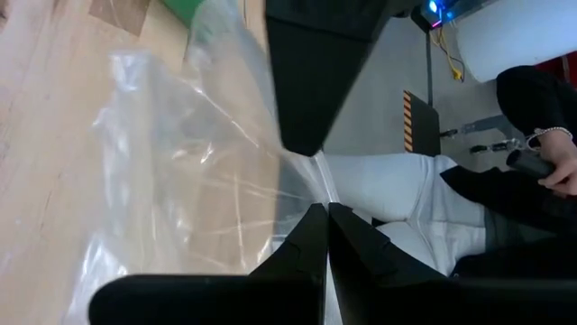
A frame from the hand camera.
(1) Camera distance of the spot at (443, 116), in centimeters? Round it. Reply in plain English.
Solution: Measured from the camera, the spot at (443, 116) is 236 centimeters away.
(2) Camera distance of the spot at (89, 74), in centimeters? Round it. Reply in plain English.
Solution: Measured from the camera, the spot at (89, 74) is 26 centimeters away.
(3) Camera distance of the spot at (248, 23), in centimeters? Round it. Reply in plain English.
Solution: Measured from the camera, the spot at (248, 23) is 38 centimeters away.
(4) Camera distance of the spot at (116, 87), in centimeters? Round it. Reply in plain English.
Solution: Measured from the camera, the spot at (116, 87) is 27 centimeters away.
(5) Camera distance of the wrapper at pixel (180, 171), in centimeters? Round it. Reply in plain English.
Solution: Measured from the camera, the wrapper at pixel (180, 171) is 29 centimeters away.
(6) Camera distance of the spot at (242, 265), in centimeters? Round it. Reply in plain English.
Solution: Measured from the camera, the spot at (242, 265) is 32 centimeters away.
